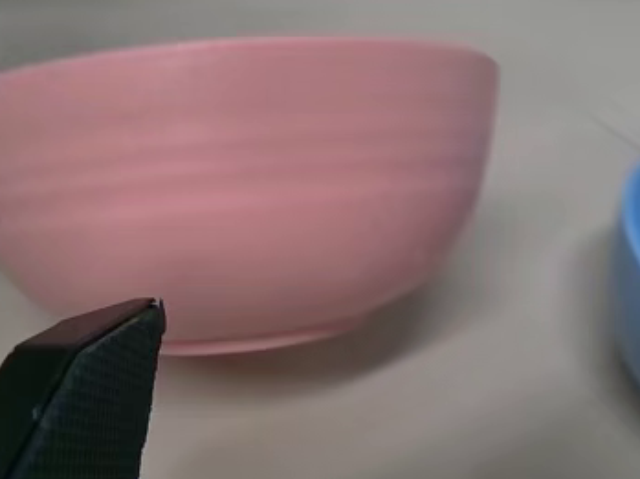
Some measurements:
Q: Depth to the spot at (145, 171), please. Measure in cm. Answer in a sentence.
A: The z-distance from the camera to the spot at (145, 171) is 13.6 cm.
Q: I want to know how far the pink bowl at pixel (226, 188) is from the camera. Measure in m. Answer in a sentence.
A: The pink bowl at pixel (226, 188) is at a depth of 0.138 m.
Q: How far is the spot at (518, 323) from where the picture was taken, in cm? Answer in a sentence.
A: The range from the camera to the spot at (518, 323) is 23.7 cm.
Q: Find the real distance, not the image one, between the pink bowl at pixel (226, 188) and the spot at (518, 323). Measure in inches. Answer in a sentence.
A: The straight-line distance between the pink bowl at pixel (226, 188) and the spot at (518, 323) is 5.3 in.
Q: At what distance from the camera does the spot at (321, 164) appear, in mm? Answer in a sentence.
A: Measured from the camera, the spot at (321, 164) is 142 mm away.
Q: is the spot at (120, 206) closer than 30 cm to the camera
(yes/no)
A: Yes.
